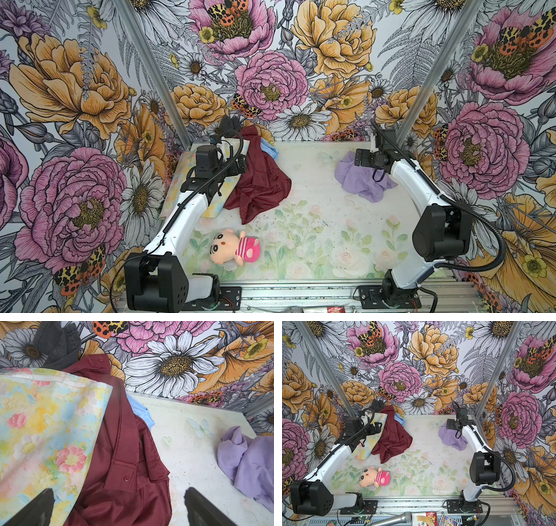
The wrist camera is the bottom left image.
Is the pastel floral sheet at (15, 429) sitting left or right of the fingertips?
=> Left, I think.
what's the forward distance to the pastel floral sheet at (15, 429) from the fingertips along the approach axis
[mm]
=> Roughly 146mm ahead of the tips.
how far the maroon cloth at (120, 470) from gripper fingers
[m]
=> I estimate 0.210m.
